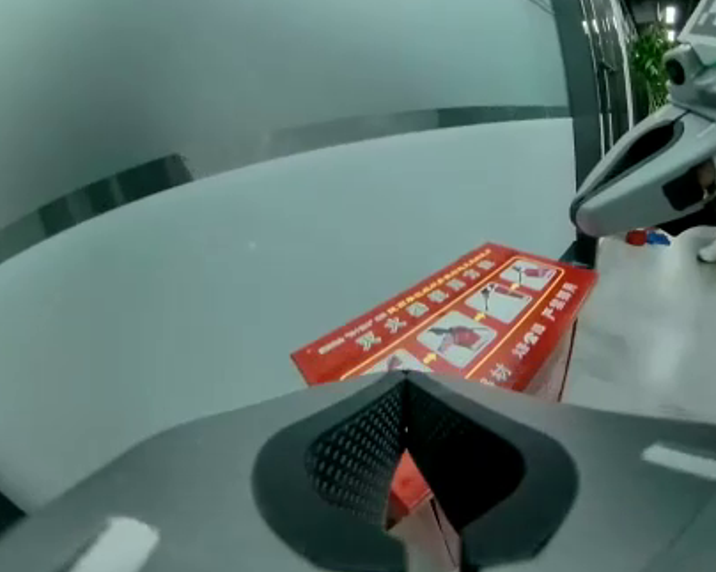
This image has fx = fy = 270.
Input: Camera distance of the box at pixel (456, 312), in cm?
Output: 29.0
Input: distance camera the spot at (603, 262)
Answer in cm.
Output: 94.0
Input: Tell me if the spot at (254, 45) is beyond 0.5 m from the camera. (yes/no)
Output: no
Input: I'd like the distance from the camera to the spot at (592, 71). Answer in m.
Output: 0.562
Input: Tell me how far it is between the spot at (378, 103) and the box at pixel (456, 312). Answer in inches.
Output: 12.8
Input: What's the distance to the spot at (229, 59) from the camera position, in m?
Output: 0.234
